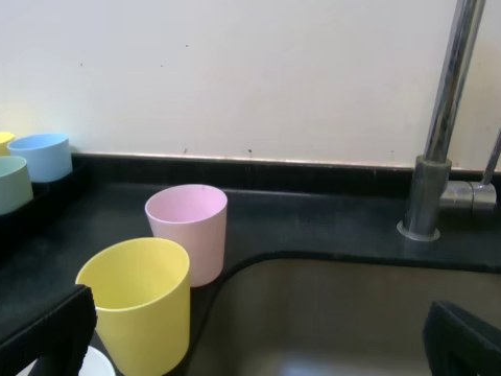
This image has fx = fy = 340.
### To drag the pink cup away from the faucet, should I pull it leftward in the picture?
yes

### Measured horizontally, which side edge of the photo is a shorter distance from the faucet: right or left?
right

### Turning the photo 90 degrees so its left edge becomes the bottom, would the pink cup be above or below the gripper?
below

